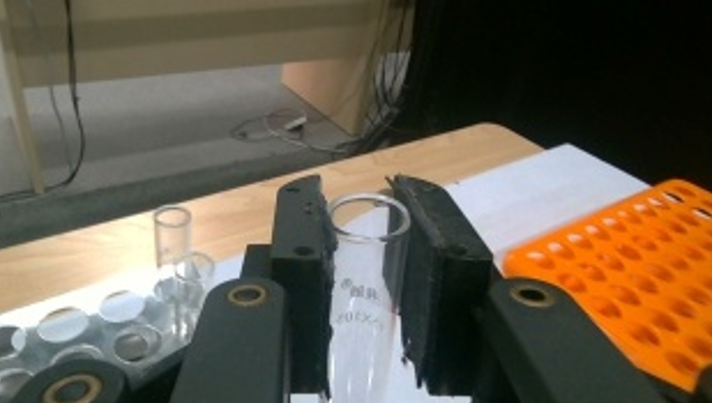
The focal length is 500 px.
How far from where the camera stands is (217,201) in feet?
1.415

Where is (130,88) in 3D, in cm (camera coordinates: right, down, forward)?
(-98.7, -49.4, 210.4)

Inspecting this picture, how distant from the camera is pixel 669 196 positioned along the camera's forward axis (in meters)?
0.440

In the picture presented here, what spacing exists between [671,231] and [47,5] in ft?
4.491

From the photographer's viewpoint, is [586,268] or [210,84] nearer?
[586,268]

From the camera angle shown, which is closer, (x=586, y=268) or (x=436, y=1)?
(x=586, y=268)

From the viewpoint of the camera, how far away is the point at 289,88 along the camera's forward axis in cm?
234.9

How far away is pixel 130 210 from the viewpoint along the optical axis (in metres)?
1.427

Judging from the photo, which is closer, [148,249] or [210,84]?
[148,249]

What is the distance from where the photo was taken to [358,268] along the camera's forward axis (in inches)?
3.66

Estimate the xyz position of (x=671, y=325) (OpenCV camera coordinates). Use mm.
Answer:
(181, 72, 304)

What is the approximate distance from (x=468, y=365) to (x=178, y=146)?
182.9cm

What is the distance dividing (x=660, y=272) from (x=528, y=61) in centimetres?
109.8

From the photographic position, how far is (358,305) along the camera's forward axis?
95mm

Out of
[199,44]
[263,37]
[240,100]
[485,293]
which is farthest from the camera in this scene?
[240,100]

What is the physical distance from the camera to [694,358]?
0.921 feet

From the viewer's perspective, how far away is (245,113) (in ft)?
6.788

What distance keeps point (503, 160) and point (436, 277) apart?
1.747ft

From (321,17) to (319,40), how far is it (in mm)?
79

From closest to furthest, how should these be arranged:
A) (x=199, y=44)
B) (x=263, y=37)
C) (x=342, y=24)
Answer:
(x=199, y=44) → (x=263, y=37) → (x=342, y=24)

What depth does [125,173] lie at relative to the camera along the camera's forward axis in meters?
1.576

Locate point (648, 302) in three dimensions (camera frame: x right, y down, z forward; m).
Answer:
(0.173, 0.061, 0.313)

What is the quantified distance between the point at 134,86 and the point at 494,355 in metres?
2.340
